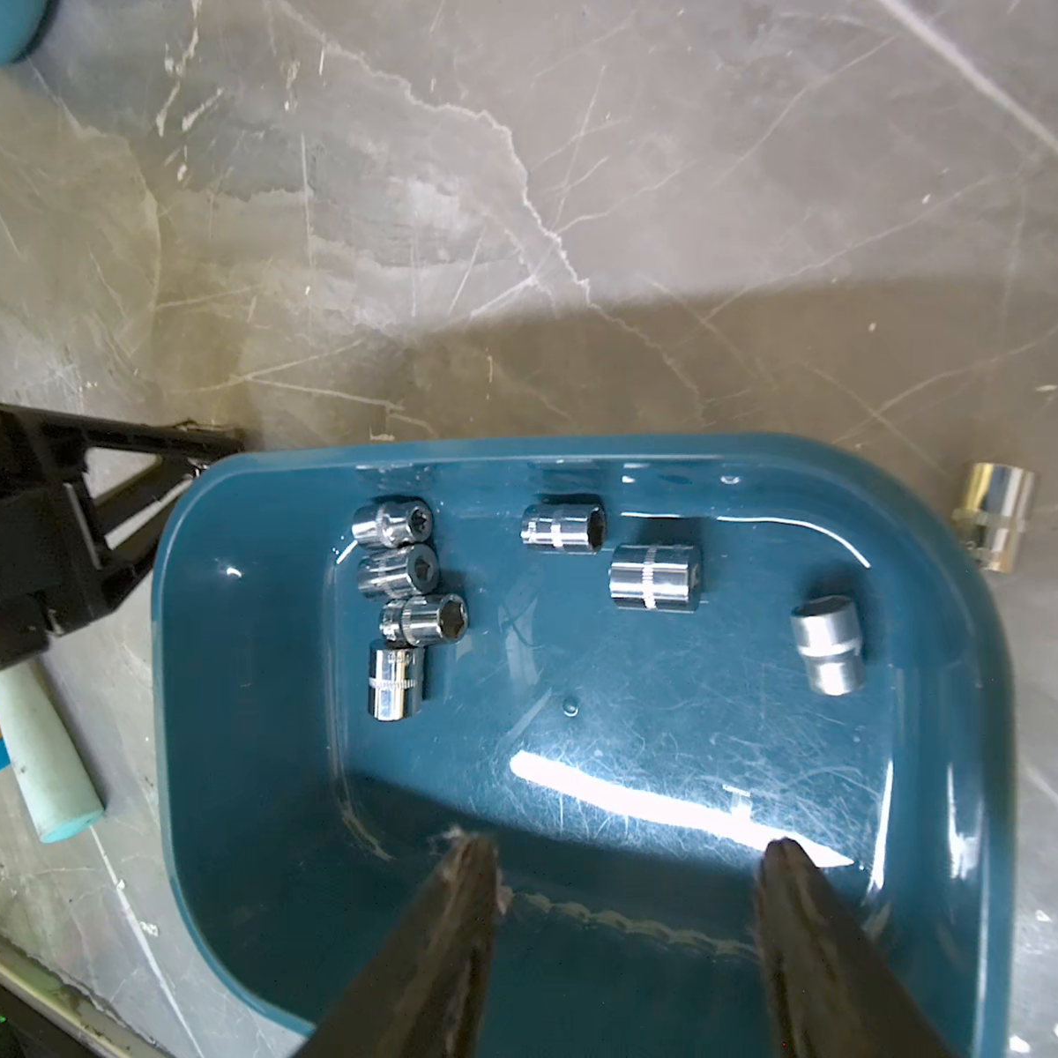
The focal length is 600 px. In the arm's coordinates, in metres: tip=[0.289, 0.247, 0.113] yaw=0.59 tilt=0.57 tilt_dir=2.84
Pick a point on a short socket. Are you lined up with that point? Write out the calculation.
Short socket: pixel (823, 622)
Where the gripper would land: (732, 688)
Error right in the picture ≈ 0.028 m
Error up in the picture ≈ 0.024 m
Picture right, in the arm's axes = (cos(yaw), sin(yaw)) = (cos(0.59), sin(0.59)) = (0.831, 0.556)
Picture up, in the arm's axes = (-sin(yaw), cos(yaw)) = (-0.556, 0.831)
Move = error right × picture right + error up × picture up = 0.028 × (0.831, 0.556) + 0.024 × (-0.556, 0.831) = (0.010, 0.036) m
Goal = tip + move = (0.289, 0.247) + (0.010, 0.036) = (0.299, 0.283) m
Length of the move = √(0.010² + 0.036²) = 0.037 m
Lined up (within 0.02 m)? 0.037 ≥ 0.02, so no
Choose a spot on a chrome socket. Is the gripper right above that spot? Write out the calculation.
Chrome socket: pixel (653, 575)
Where the gripper would land: (732, 688)
Error right in the picture ≈ -0.021 m
Error up in the picture ≈ 0.036 m
Picture right, in the arm's axes = (cos(yaw), sin(yaw)) = (cos(0.59), sin(0.59)) = (0.831, 0.556)
Picture up, in the arm's axes = (-sin(yaw), cos(yaw)) = (-0.556, 0.831)
Move = error right × picture right + error up × picture up = -0.021 × (0.831, 0.556) + 0.036 × (-0.556, 0.831) = (-0.037, 0.018) m
Goal = tip + move = (0.289, 0.247) + (-0.037, 0.018) = (0.252, 0.265) m
Length of the move = √((-0.037)² + 0.018²) = 0.041 m
Lined up (within 0.02 m)? 0.041 ≥ 0.02, so no
